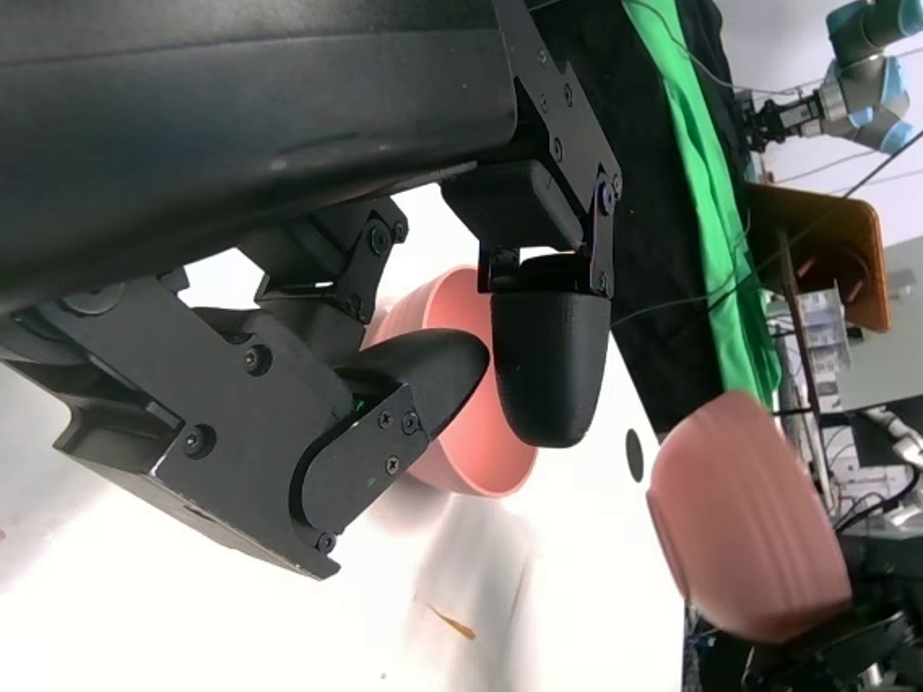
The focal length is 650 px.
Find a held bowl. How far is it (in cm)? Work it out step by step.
Position in the image: (740, 522)
Edge pixels: (690, 416), (792, 637)
Span in pixels = √((792 − 690)² + (637 − 416)²) = 243 px
Real span ≈ 10.3 cm
Distance = focal length × real span ÷ span in pixels = 650 × 10.3 ÷ 243 = 27.6 cm
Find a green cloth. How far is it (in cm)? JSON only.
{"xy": [684, 112], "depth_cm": 98.0}
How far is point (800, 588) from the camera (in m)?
0.249
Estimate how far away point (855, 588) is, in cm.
25.2
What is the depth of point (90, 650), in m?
0.190
